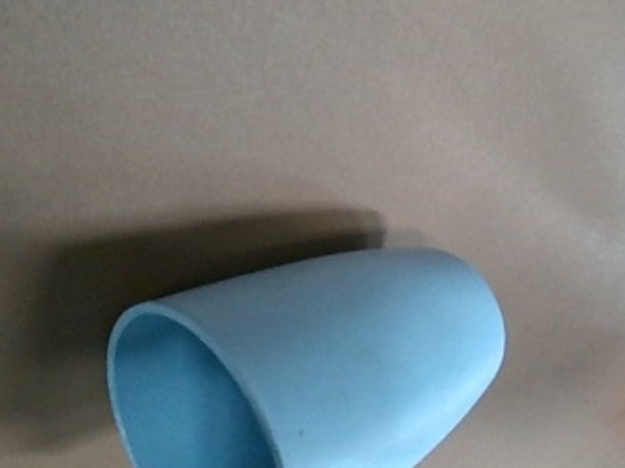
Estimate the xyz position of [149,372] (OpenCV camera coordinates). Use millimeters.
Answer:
(-46, 40, 228)

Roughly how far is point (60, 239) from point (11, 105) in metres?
0.038

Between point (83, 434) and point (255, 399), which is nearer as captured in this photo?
point (255, 399)

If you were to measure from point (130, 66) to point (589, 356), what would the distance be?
38.7 centimetres

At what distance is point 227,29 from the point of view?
18.8cm

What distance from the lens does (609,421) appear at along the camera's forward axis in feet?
2.019

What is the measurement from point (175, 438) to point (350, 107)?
0.357ft

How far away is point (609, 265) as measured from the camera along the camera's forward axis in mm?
418

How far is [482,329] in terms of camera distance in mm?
244

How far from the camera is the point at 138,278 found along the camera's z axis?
0.217m

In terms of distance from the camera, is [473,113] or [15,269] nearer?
[15,269]

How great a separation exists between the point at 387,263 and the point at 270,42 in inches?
2.91

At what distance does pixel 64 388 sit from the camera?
223 mm

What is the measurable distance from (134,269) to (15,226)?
1.48 inches

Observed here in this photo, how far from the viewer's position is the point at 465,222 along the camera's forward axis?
0.302 meters

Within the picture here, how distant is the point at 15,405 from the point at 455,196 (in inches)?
6.31

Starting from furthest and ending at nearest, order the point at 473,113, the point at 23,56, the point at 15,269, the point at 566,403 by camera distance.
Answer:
the point at 566,403 → the point at 473,113 → the point at 15,269 → the point at 23,56

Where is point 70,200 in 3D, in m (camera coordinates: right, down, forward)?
(-0.055, -0.007, 0.189)

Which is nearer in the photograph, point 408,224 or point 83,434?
point 83,434

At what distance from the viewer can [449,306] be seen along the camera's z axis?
0.769ft

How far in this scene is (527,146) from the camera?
0.297 metres

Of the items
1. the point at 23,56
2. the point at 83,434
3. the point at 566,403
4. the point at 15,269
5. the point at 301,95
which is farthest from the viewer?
the point at 566,403

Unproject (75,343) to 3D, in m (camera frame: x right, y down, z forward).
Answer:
(-0.063, 0.030, 0.216)
